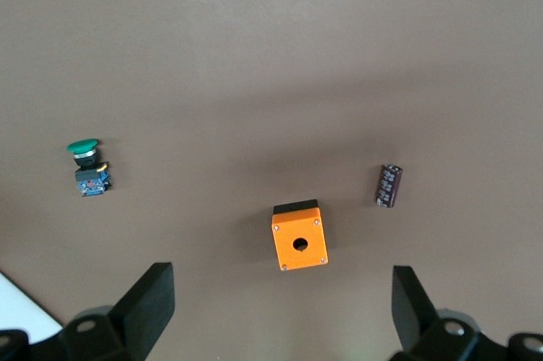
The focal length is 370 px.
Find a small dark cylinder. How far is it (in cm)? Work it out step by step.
Position in the image: (388, 184)
Opposite edges: (383, 206), (393, 164)
Size in pixels = √((393 - 383)² + (206 - 164)²) = 43 px
Physical size ≈ 6.6 cm
Distance from the camera = focal length × physical size / size in pixels = 370 × 6.6 / 43 = 56.8 cm
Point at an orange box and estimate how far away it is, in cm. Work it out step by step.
Position in the image: (300, 237)
Opposite edges: (293, 203), (304, 268)
Size in pixels = √((304 - 293)² + (268 - 203)²) = 66 px
Physical size ≈ 9.8 cm
Distance from the camera = focal length × physical size / size in pixels = 370 × 9.8 / 66 = 54.9 cm
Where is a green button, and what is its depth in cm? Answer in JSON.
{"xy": [88, 165], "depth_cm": 53.1}
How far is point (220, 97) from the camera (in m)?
0.542
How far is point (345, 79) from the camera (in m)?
0.546
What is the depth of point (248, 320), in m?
0.654
